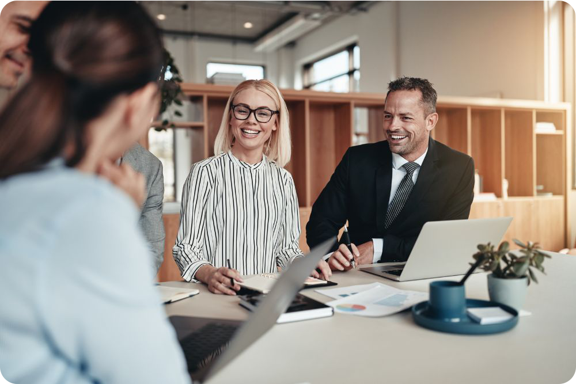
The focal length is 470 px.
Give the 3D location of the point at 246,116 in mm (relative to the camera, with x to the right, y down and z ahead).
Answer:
(-179, -331, 2059)

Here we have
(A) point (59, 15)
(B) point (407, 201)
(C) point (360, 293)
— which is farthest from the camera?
(B) point (407, 201)

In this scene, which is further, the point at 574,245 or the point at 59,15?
the point at 574,245

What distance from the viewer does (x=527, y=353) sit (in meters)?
0.96

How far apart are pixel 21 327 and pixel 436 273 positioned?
54.4 inches

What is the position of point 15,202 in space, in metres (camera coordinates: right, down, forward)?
(-0.28, 0.01, 0.48)

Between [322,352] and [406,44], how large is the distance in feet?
23.8

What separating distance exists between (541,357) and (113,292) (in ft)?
2.80

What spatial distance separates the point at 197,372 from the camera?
83 centimetres

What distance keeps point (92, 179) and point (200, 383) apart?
434 mm

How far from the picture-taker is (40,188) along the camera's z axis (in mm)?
486

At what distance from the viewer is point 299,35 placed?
962cm

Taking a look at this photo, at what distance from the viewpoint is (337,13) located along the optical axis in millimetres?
8164

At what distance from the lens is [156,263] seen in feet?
6.19

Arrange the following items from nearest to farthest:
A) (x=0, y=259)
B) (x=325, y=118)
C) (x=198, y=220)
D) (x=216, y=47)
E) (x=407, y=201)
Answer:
(x=0, y=259), (x=198, y=220), (x=407, y=201), (x=325, y=118), (x=216, y=47)

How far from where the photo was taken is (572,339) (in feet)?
3.40

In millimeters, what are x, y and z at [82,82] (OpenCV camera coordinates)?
(-226, -121, 520)

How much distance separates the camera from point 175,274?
4.30m

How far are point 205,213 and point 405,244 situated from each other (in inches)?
35.6

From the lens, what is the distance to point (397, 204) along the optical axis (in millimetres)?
2346

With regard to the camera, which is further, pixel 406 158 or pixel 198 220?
pixel 406 158

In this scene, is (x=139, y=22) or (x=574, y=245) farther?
(x=574, y=245)

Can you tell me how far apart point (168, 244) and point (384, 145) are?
2.44 meters
